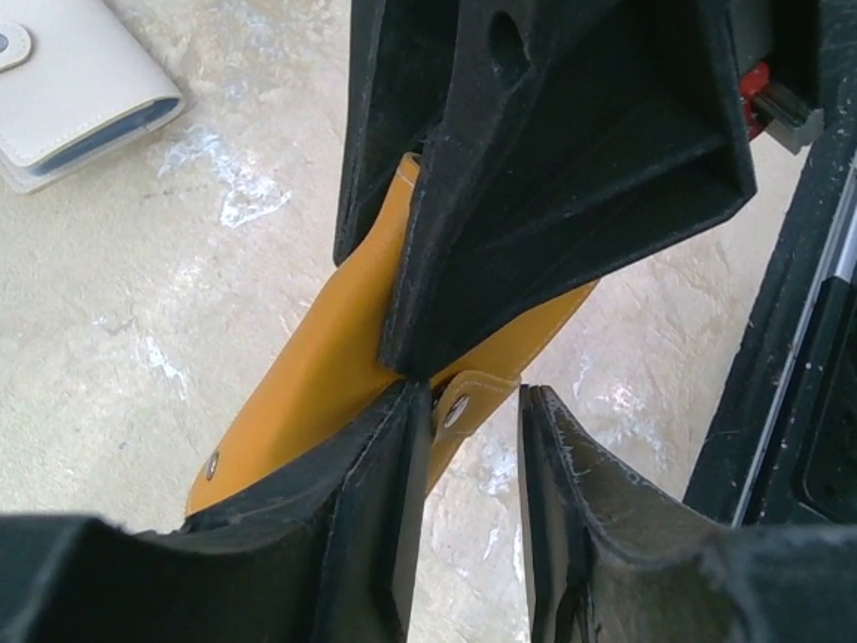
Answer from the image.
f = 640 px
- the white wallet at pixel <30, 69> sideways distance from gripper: Left: 191 millimetres
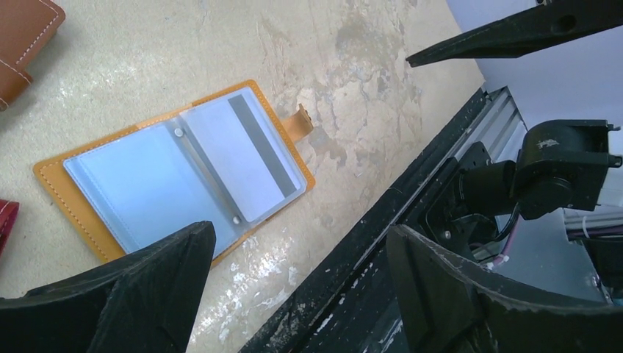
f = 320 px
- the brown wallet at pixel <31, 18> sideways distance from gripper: Left: 145 millimetres
